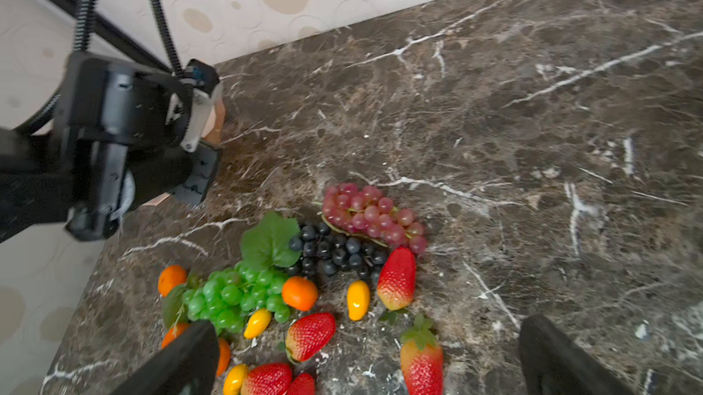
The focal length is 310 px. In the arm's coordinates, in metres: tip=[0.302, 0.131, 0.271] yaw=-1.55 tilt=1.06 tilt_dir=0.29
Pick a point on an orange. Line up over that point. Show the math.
Orange: pixel (300, 291)
Where the gripper would land: (485, 345)
Offset right in the picture ≈ -0.193 m
Offset up in the picture ≈ 0.053 m
Picture right, in the arm's axes = (cos(yaw), sin(yaw)) = (cos(-1.55), sin(-1.55)) = (0.021, -1.000)
Picture up, in the arm's axes = (-sin(yaw), cos(yaw)) = (1.000, 0.021)
Move = offset right × picture right + offset up × picture up = -0.193 × (0.021, -1.000) + 0.053 × (1.000, 0.021) = (0.049, 0.194) m
Target = tip + move = (0.302, 0.131) + (0.049, 0.194) = (0.351, 0.325) m
Length of the move = √(0.049² + 0.194²) = 0.200 m
Lined up before the move (within 0.02 m)? 0.200 ≥ 0.02, so no
